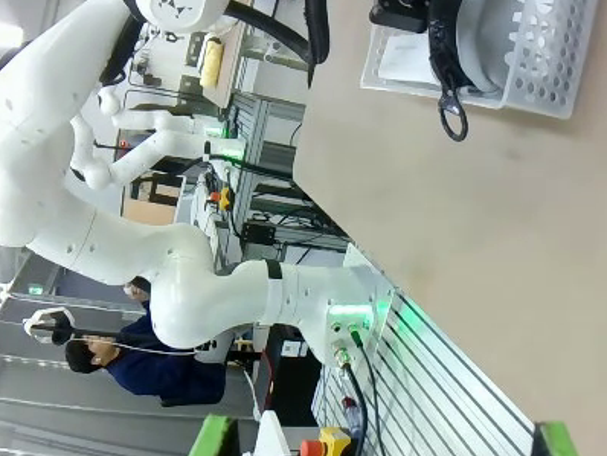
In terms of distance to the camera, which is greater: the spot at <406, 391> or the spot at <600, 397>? The spot at <406, 391>.
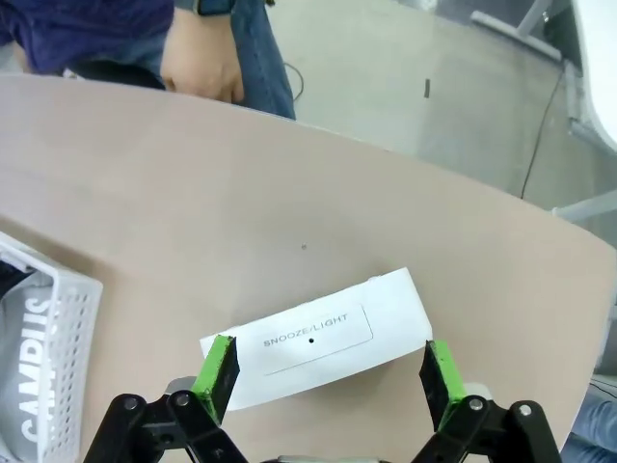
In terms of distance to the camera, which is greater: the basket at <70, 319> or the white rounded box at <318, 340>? The basket.
